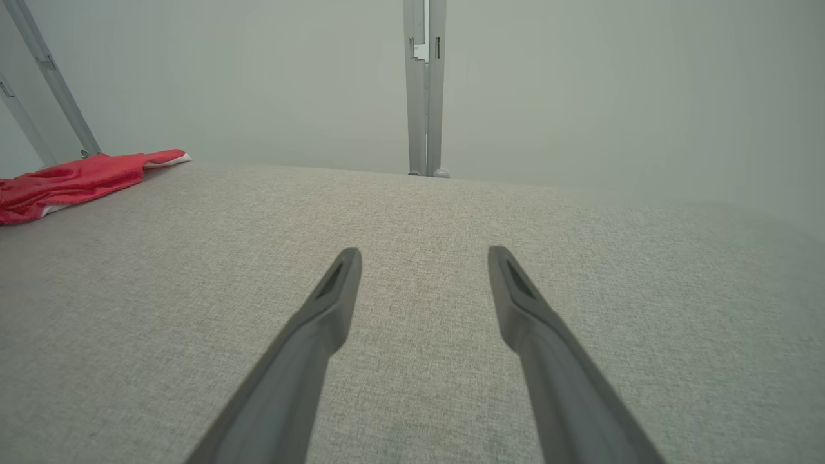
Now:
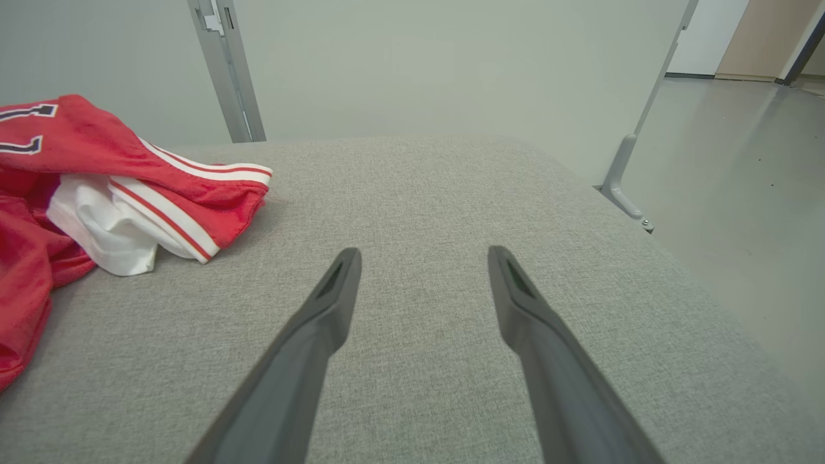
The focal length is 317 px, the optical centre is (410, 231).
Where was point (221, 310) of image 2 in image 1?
[469, 439]
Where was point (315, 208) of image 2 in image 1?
[558, 295]
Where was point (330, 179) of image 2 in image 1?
[563, 251]
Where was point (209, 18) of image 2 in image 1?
[418, 47]
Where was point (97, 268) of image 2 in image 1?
hidden
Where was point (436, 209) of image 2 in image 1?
[734, 337]
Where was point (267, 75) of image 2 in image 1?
[459, 104]
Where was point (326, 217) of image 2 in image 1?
[576, 314]
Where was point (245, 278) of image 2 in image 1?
[492, 391]
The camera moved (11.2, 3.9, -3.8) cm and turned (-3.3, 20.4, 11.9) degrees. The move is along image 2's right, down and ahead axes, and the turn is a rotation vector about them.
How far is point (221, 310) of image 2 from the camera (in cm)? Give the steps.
In image 1: (469, 439)
Lens distortion: small
Without the rotation = (469, 439) rotated by (3.3, -20.4, -11.9) degrees = (393, 405)
Shift in x = 393 - 221 = 172 px
Pixels from centre = 393 - 410 = -17 px
Depth = (focal length * move right - pixels from centre * move ahead) / shift = (317 * 11.2 - (-17) * (-3.8)) / 172 = (3550.4 - 64.6) / 172 = 3485.8 / 172 = 20.3 cm
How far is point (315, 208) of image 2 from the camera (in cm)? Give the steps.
In image 1: (558, 295)
Lens distortion: small
Without the rotation = (558, 295) rotated by (3.3, -20.4, -11.9) degrees = (443, 253)
Shift in x = 443 - 315 = 128 px
Pixels from centre = 443 - 410 = 33 px
Depth = (focal length * move right - pixels from centre * move ahead) / shift = (317 * 11.2 - 33 * (-3.8)) / 128 = (3550.4 - (-125.4)) / 128 = 3675.8 / 128 = 28.7 cm
